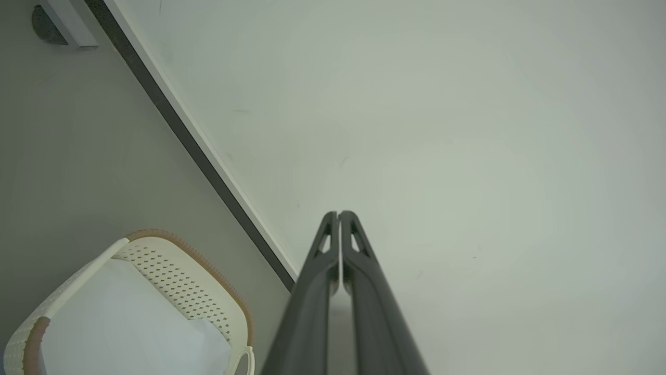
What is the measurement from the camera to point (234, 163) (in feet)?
2.176

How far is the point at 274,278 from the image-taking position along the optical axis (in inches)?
32.12

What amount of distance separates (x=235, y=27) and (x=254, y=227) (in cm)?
50.3

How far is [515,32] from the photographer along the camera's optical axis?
44.6 centimetres

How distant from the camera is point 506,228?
64.3cm

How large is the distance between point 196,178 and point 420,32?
61.2 centimetres

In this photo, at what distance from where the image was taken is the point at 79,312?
0.312 metres

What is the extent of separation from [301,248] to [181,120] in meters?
0.469

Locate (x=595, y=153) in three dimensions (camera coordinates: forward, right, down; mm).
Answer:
(520, 566, -95)

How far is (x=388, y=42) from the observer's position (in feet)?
1.589

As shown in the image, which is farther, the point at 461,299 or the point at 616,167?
the point at 461,299

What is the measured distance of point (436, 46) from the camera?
47.6 centimetres

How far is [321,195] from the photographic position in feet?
2.211

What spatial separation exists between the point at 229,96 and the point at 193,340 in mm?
509

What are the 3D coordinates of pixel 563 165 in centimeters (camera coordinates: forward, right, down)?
(54.4, 51.2, -7.2)

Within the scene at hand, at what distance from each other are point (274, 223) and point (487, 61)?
63.4 cm

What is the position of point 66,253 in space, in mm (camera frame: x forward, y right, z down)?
(371, -411, 87)

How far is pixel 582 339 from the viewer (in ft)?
2.584

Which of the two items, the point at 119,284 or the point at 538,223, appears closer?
the point at 119,284

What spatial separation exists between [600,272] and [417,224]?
1.722 feet

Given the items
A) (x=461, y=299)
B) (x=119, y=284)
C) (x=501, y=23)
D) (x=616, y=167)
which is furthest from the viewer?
(x=461, y=299)

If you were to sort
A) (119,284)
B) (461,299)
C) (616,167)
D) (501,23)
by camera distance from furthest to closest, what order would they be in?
(461,299), (616,167), (501,23), (119,284)

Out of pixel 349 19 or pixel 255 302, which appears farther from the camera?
pixel 255 302
